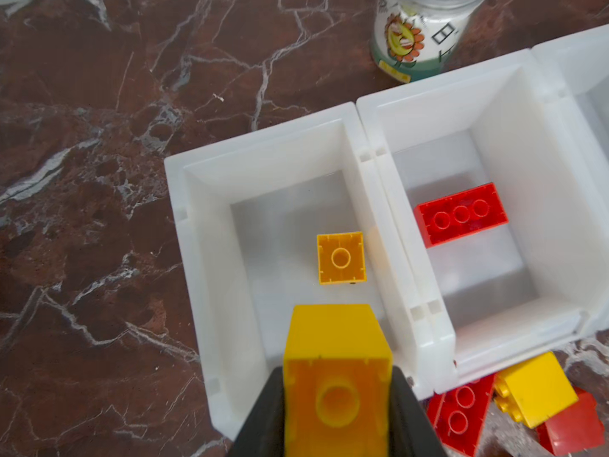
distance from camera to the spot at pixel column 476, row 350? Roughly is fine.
17 centimetres.
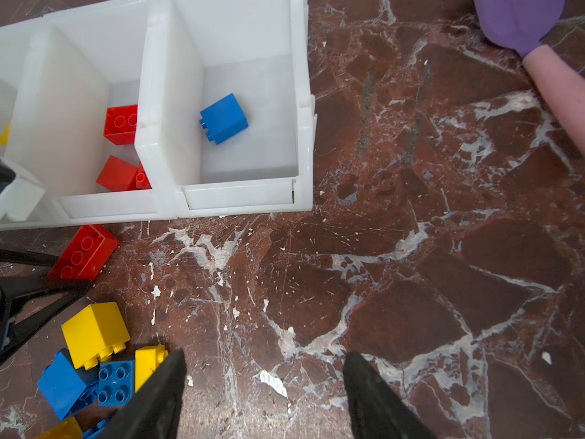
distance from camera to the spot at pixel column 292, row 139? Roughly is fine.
25 centimetres.
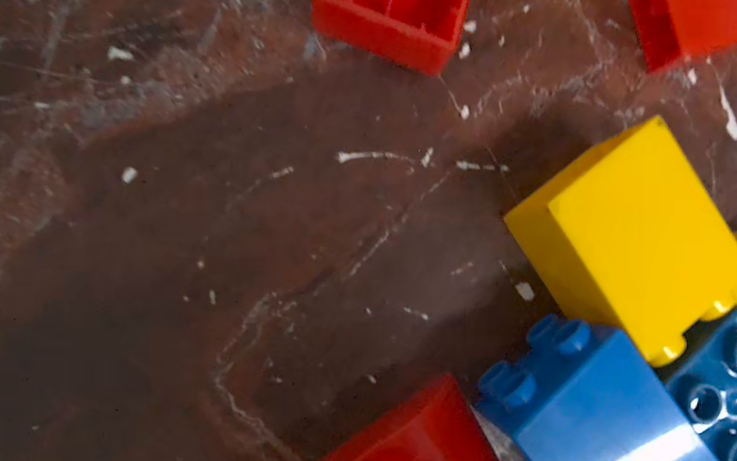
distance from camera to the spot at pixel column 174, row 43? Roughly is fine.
15 centimetres.
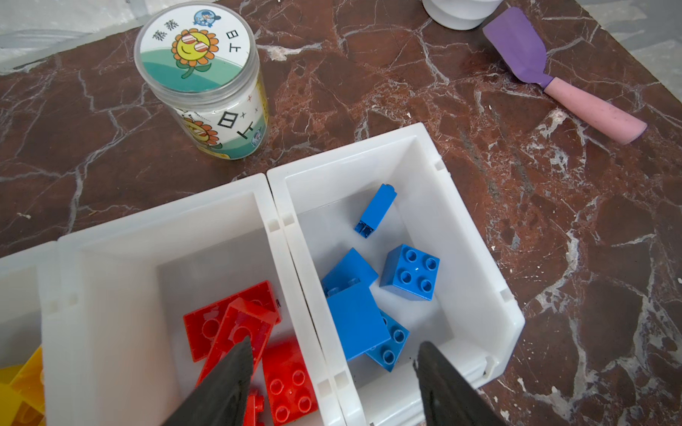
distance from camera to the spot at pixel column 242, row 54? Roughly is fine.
18 centimetres.
